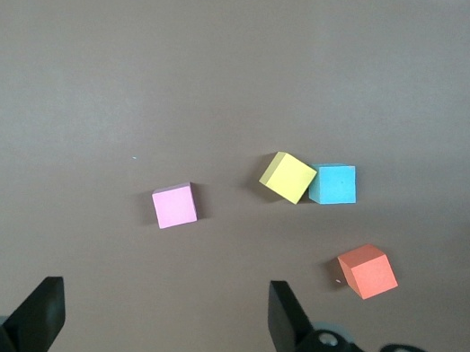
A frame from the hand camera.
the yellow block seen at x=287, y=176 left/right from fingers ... 16.9 cm to the right
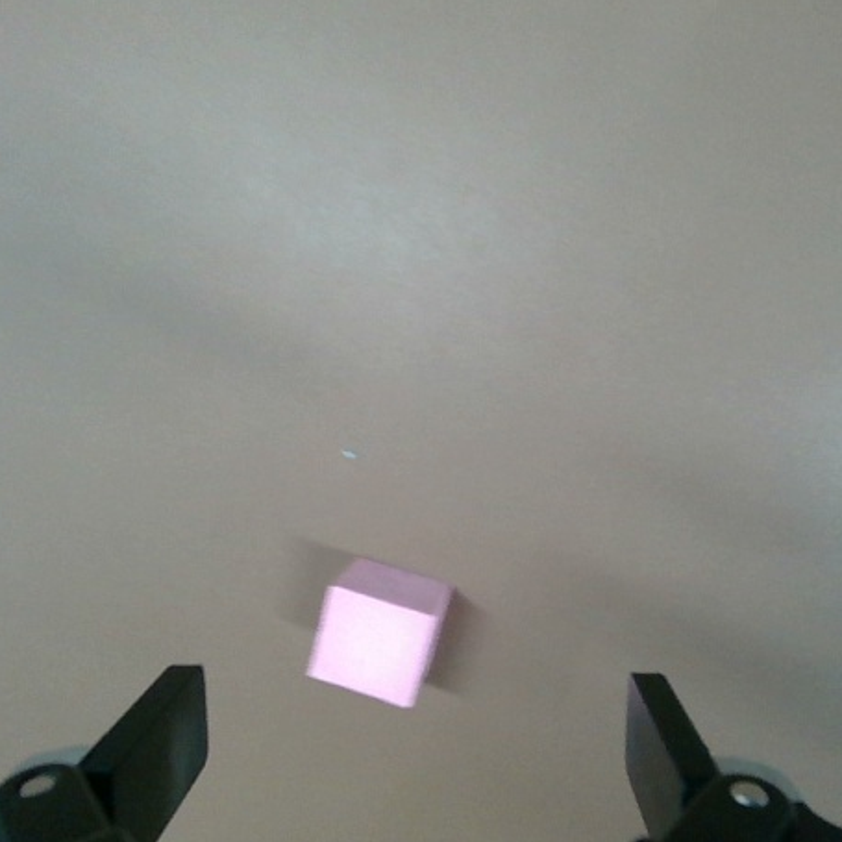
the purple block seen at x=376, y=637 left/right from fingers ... 4.0 cm to the left
